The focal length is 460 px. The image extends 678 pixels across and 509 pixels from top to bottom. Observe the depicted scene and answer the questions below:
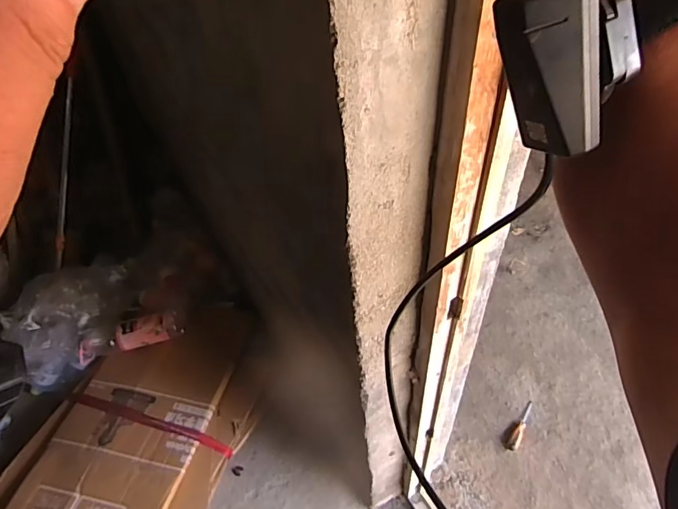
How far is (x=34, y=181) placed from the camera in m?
1.765

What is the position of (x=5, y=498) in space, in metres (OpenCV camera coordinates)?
(-0.859, 0.629, 1.236)

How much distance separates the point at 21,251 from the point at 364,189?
5.878 feet

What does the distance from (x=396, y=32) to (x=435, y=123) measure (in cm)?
10.2

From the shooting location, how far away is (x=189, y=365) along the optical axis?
1.458 m

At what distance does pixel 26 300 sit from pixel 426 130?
1.633m

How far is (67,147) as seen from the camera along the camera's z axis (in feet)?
5.356

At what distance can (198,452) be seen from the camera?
1.302 metres

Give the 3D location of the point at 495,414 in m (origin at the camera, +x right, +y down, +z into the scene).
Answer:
(0.516, 0.525, 1.481)

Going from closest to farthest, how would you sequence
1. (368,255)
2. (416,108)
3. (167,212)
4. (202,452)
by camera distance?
(416,108), (368,255), (202,452), (167,212)

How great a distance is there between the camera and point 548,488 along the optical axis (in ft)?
4.302

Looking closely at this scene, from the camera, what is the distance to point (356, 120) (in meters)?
0.383

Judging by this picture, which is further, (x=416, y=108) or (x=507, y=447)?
(x=507, y=447)

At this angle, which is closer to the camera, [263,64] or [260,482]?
[263,64]

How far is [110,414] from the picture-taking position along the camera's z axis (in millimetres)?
1386

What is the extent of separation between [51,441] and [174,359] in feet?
1.243

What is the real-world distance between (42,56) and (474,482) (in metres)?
1.523

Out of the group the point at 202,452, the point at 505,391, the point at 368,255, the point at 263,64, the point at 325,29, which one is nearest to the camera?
the point at 325,29

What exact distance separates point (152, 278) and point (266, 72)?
4.389 feet

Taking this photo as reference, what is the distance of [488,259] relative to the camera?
0.674m

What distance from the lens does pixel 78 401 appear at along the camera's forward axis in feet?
4.681

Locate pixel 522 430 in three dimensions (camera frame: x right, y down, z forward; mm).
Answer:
(584, 557, 1425)

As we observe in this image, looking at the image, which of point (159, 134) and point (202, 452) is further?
point (159, 134)
